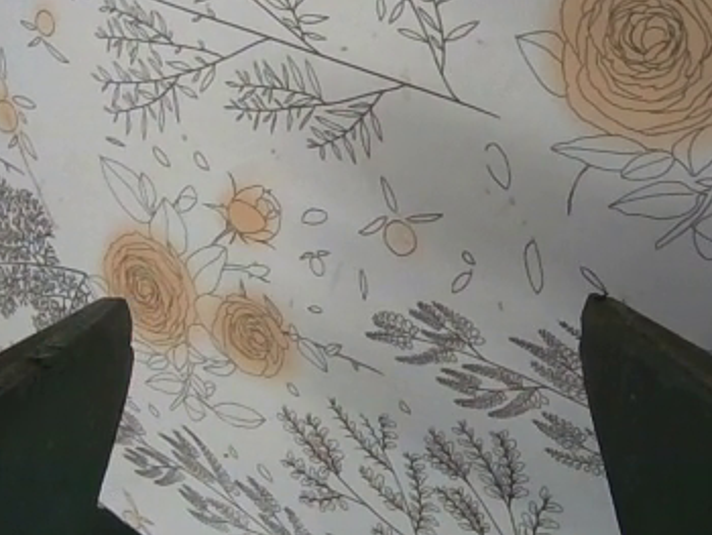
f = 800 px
Input: What depth does the camera see the point at 389,287 at? Answer in a sentence.
Output: It's roughly 20.7 cm from the lens.
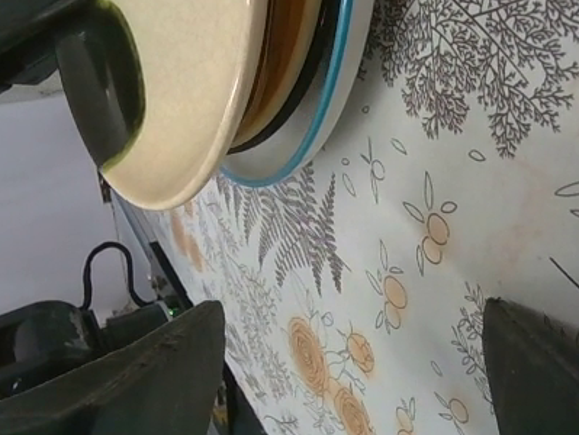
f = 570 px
Input: What depth does the camera see the point at 363,239 at? Answer in a sentence.
Output: It's roughly 20.0 cm from the lens.
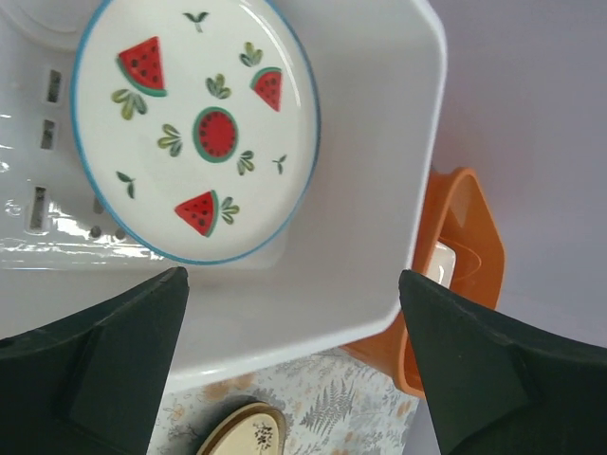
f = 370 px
Input: What depth does the camera see the point at 337,95 at? Answer in a sentence.
Output: It's roughly 38.6 cm from the lens.
